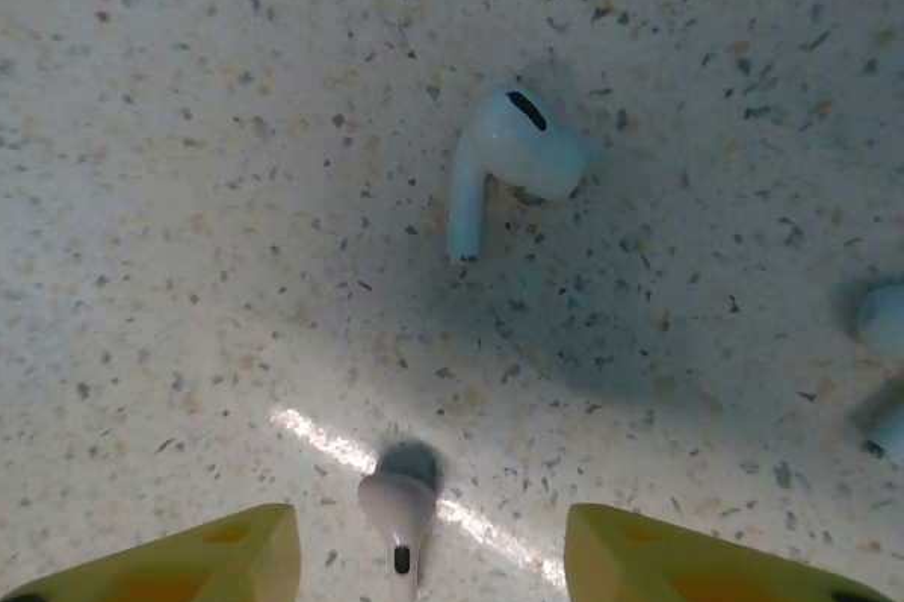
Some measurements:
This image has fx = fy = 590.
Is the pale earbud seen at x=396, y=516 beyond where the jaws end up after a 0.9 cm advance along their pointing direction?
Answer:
yes
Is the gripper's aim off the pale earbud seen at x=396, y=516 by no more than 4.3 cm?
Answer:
yes
